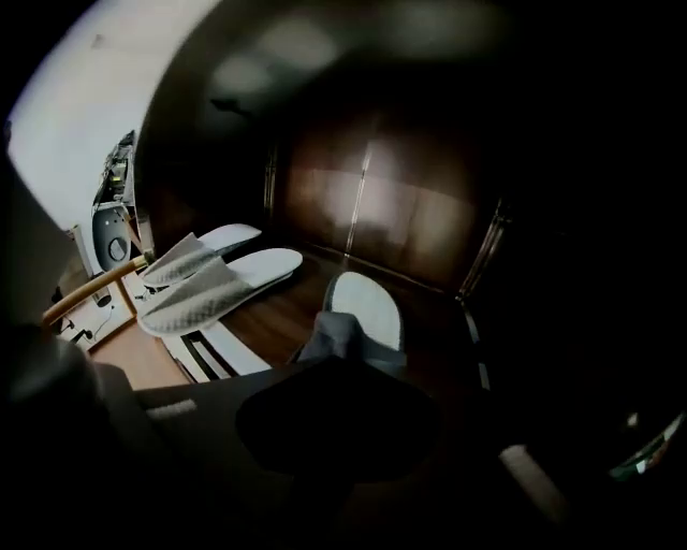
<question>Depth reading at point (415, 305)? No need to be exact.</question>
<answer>30 cm</answer>
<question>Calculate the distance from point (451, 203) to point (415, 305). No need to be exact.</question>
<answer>27 cm</answer>
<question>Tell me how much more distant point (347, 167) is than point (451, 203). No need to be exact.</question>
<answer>7 cm</answer>
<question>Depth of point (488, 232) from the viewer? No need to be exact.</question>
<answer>31 cm</answer>
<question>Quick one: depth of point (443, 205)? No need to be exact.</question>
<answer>34 cm</answer>
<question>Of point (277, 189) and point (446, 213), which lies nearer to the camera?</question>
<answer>Point (446, 213)</answer>
